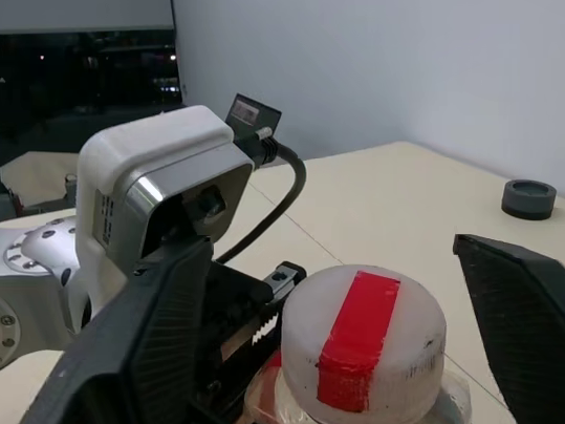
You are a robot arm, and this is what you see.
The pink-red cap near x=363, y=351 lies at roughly 3.3 inches from the camera.
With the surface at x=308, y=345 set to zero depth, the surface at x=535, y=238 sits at 15.6 inches.
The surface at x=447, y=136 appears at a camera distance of 29.1 inches.
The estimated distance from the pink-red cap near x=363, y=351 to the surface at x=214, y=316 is 2.6 inches.
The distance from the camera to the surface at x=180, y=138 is 4.6 inches.
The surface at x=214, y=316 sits 5.4 inches from the camera.
